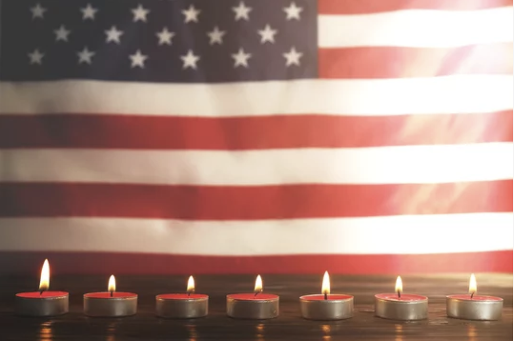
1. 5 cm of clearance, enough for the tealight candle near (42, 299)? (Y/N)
Y.
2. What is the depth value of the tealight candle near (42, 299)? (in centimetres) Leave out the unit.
69.7
